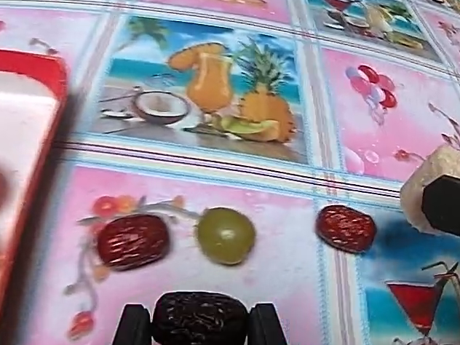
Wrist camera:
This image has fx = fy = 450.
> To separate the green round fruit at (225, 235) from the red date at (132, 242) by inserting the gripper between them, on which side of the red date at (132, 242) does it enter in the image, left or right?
right
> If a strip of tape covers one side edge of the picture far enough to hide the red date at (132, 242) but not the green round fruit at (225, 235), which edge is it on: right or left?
left
